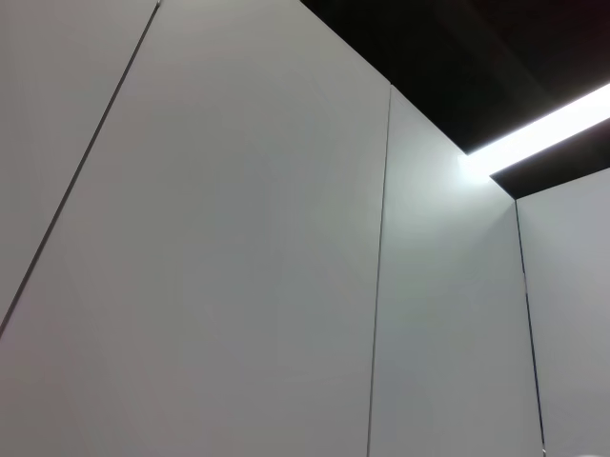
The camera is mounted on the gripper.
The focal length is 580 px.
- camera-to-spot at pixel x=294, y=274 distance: 70cm
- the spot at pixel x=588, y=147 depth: 271cm
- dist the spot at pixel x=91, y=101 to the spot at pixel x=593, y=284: 85cm
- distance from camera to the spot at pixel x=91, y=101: 60cm
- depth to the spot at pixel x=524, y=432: 90cm
